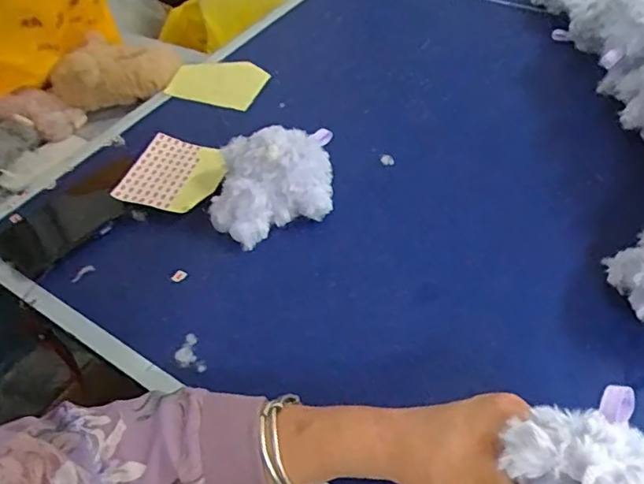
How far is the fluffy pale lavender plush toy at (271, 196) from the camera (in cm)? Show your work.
Edges: (255, 131), (254, 247)
Actual size ≈ 11.8 cm
Size in pixels = √((255 − 254)² + (247 − 131)²) = 116 px
Focal length ≈ 560 px
Distance from the camera = focal length × actual size ÷ size in pixels = 560 × 11.8 ÷ 116 = 57.0 cm
